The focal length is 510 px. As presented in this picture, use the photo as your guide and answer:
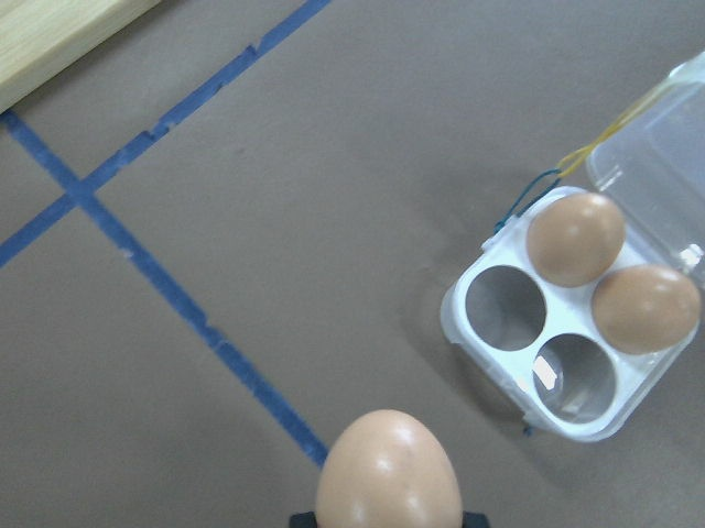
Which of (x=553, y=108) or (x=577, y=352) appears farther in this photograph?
(x=553, y=108)

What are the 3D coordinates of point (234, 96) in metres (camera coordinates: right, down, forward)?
(-0.071, -0.103, 0.307)

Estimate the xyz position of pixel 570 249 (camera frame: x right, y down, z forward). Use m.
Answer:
(0.106, -0.009, 0.251)

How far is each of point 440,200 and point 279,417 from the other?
0.152 m

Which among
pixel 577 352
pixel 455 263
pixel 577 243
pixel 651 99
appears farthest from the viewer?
pixel 455 263

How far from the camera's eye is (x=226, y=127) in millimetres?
302

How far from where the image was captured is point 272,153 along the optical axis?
30.0cm

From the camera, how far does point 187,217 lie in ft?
0.939

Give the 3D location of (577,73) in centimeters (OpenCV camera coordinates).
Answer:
(14.6, -12.6, 33.2)

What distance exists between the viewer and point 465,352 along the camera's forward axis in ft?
0.919

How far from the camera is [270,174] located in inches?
11.69

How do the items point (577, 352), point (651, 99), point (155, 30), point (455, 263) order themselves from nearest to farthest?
1. point (651, 99)
2. point (577, 352)
3. point (455, 263)
4. point (155, 30)

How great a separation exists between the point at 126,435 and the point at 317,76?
229mm

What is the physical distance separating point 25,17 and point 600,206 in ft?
1.087

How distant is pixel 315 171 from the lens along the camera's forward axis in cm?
30.0

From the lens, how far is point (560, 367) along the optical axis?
276mm

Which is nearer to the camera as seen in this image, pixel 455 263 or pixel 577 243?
pixel 577 243

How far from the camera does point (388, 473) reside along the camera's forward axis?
0.148 metres

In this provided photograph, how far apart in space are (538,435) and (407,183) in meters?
0.157

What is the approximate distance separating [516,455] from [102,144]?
0.285 m

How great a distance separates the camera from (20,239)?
0.275m

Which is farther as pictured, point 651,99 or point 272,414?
point 272,414
